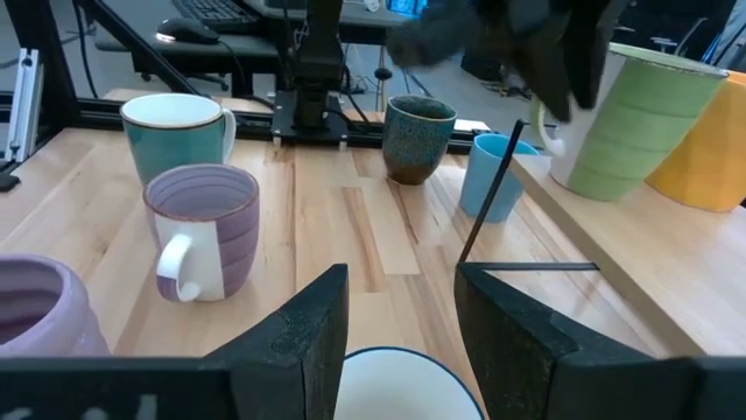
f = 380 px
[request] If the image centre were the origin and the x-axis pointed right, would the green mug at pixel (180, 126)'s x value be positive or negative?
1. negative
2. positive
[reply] 1.
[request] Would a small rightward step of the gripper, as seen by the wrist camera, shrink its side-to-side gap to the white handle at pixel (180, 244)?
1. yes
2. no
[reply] 2.
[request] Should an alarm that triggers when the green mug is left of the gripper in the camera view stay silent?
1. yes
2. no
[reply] 2.
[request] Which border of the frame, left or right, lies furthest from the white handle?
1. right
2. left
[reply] 1.
